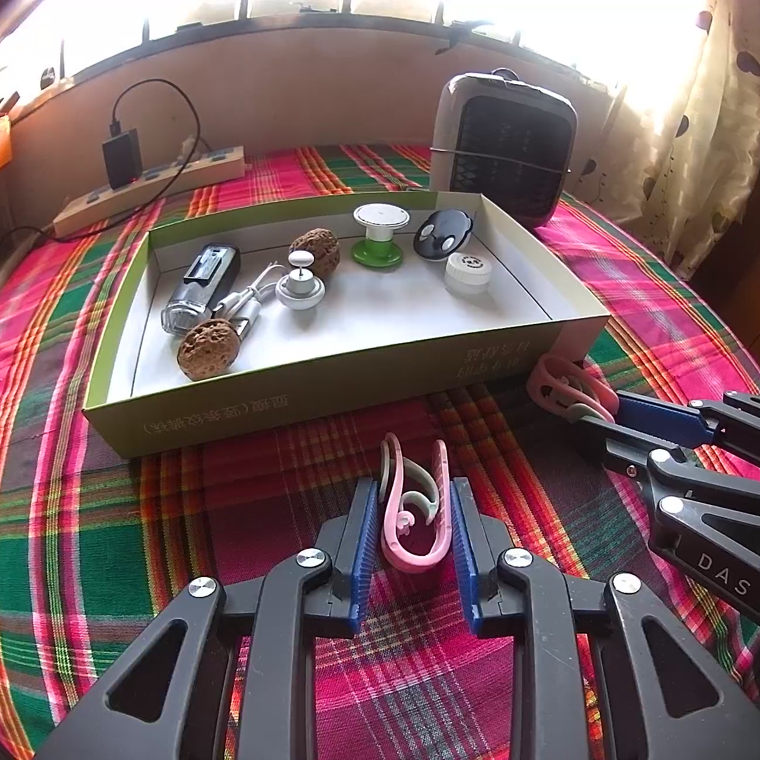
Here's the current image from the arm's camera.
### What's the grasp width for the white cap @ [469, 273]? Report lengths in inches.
1 inch

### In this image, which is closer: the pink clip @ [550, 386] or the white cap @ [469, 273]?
The pink clip

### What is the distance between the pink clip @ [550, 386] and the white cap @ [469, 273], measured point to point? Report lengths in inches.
3 inches

